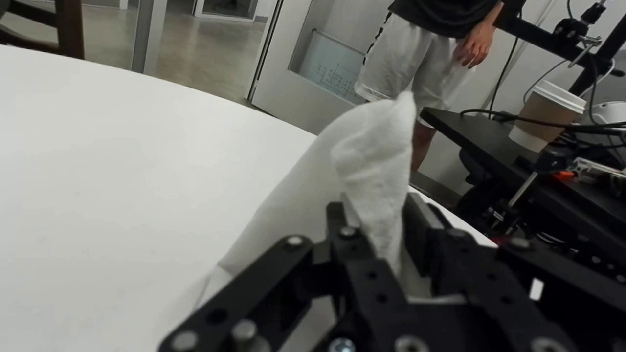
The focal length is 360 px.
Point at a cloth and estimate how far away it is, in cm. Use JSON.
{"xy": [374, 161], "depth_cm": 15.8}
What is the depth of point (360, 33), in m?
2.077
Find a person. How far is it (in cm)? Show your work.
Pixel: (411, 54)
Edge pixels: (375, 37), (459, 88)
Size in the image = sqrt((459 - 375)**2 + (88 - 37)**2) = 98 px
True size ~ 39.2 cm
Distance from the camera = focal length * true size / size in the image = 360 * 39.2 / 98 = 144.0 cm
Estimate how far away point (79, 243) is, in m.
0.209
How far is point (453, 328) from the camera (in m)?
0.087
